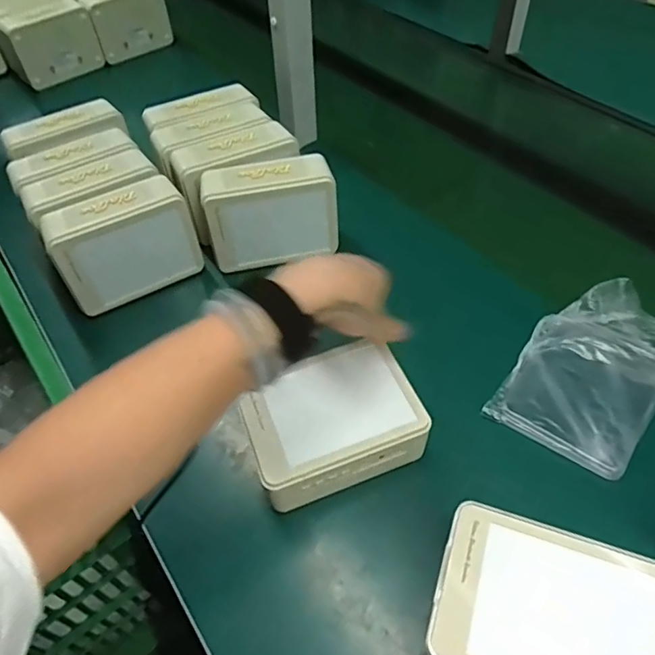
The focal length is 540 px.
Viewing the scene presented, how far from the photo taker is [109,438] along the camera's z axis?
0.940 feet

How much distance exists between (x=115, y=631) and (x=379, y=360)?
47.5 centimetres

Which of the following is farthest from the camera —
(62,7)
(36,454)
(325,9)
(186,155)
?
(325,9)

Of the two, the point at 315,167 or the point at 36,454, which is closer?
the point at 36,454

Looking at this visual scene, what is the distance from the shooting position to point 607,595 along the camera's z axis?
13.39 inches

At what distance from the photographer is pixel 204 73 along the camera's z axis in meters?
0.971

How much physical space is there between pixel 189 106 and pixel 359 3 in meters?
0.744

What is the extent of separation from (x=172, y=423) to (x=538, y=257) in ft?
2.363

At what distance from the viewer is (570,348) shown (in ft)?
1.662

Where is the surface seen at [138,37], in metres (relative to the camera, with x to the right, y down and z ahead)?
(-0.323, -0.494, 0.914)

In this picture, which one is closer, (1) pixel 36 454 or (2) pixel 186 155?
(1) pixel 36 454

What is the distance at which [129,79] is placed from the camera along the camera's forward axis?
94.2 cm

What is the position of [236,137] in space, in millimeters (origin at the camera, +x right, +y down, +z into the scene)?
(-101, -211, 595)

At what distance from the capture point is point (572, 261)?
848 millimetres

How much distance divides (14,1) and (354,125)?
0.746 meters

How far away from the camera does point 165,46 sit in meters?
0.956

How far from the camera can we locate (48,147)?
59.9cm

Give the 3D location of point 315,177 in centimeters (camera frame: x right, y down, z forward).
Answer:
(-1.2, -15.2, 54.3)

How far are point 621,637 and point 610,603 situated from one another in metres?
0.019

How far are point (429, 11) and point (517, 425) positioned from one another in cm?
105.7

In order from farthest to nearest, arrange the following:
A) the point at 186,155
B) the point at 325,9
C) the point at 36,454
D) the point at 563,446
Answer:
the point at 325,9
the point at 186,155
the point at 563,446
the point at 36,454

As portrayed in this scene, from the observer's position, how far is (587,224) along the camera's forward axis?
0.827 meters

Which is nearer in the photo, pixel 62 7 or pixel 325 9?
pixel 62 7
